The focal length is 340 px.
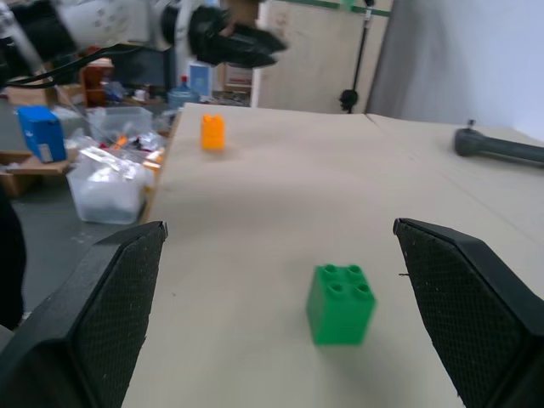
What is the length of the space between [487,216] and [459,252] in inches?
14.97

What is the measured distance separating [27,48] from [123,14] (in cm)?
9.0

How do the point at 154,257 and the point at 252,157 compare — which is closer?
the point at 154,257

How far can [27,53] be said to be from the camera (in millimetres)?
300

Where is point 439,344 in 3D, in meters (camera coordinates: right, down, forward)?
(0.041, 0.034, 0.078)

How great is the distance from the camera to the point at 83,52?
1.093 feet

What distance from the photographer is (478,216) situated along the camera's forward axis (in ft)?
1.264

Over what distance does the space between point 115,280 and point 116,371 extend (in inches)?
0.71

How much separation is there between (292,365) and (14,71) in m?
0.343

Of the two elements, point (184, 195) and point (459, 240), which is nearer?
point (459, 240)

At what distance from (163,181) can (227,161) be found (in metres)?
0.101

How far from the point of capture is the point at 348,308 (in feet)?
0.643

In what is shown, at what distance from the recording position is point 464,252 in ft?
0.240

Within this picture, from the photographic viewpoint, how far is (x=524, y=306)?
0.193 ft

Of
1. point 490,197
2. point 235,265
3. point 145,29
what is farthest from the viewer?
point 490,197

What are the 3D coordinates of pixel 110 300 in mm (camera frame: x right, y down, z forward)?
(-31, 19, 66)

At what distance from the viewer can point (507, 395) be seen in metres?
0.059

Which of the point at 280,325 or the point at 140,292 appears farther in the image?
the point at 280,325

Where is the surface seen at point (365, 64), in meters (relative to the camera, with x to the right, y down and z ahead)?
(0.329, -0.467, 1.125)

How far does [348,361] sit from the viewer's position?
0.200 meters

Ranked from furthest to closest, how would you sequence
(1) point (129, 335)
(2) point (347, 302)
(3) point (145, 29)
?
1. (3) point (145, 29)
2. (2) point (347, 302)
3. (1) point (129, 335)

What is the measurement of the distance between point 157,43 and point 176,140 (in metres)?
0.164

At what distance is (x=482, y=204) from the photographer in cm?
41.5
